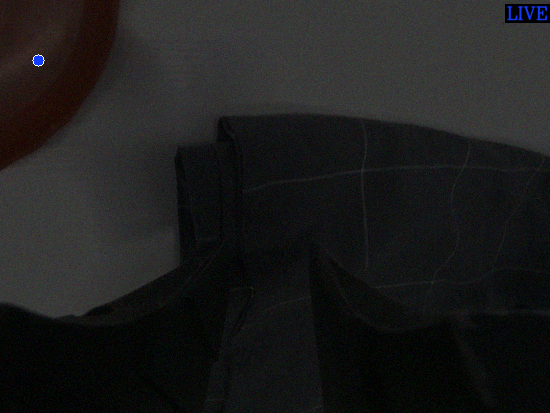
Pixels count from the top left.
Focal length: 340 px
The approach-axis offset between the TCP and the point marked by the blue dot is 5 cm.
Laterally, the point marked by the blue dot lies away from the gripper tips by 9 cm left.
